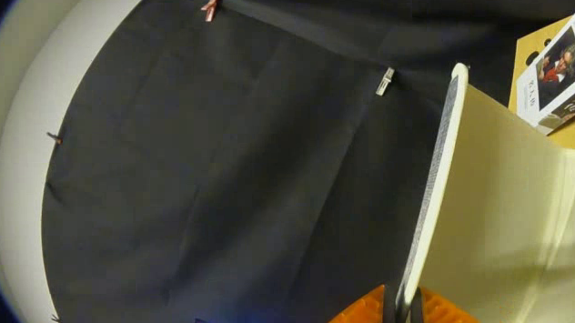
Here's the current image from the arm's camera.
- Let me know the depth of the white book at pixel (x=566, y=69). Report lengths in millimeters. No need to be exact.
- Approximately 299 mm
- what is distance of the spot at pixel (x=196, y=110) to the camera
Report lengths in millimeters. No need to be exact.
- Approximately 989 mm
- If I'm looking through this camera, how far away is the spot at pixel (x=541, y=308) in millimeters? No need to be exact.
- Approximately 168 mm
